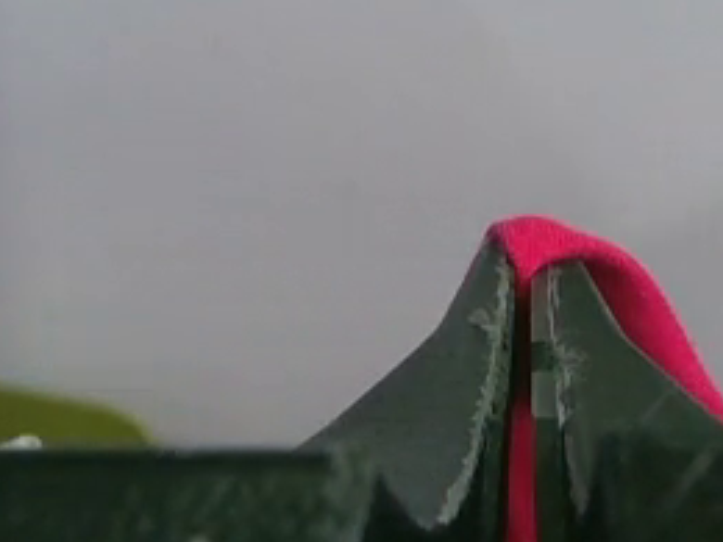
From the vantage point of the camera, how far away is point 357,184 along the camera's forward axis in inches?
34.79

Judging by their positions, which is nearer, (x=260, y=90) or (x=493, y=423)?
(x=493, y=423)

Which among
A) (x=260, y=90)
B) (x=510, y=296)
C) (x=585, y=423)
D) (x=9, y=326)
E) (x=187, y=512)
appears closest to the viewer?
(x=187, y=512)

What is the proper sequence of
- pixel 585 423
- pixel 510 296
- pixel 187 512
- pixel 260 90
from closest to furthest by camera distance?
pixel 187 512 < pixel 585 423 < pixel 510 296 < pixel 260 90

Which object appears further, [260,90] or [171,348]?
[171,348]

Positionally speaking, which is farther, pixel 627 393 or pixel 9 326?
pixel 9 326

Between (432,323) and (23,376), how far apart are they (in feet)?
1.070

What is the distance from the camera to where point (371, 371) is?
0.959 meters

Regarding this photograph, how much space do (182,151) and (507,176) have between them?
0.255m

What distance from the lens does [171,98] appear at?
84.4 cm

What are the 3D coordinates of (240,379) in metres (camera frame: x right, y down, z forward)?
(-0.096, 0.087, 0.954)

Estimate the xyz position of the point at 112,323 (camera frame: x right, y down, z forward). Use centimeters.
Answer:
(-19.3, 3.9, 92.4)

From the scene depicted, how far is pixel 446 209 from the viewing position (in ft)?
2.948

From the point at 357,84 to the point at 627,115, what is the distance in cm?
22.1

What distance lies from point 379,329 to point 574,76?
0.268 metres

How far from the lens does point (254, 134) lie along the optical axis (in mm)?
861

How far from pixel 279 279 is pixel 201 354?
0.090 m

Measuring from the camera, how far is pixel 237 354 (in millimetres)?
943

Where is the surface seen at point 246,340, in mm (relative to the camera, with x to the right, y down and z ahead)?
(-90, 54, 939)

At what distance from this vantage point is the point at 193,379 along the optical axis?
951mm

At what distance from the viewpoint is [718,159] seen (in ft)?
2.922

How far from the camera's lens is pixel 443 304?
936 mm

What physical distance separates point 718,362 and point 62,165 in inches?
23.00
